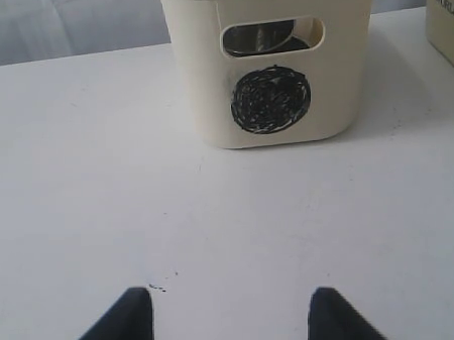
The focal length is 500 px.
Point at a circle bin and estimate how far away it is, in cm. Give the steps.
Pixel: (280, 96)
Edges: (177, 59), (363, 59)
Apparent span = 363 - 177 = 186 px
Real span ≈ 14.3 cm
Depth = focal length · real span / apparent span = 500 · 14.3 / 186 = 38.4 cm
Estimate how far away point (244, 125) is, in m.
0.41
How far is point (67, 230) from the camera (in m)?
0.38
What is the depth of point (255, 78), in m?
0.37
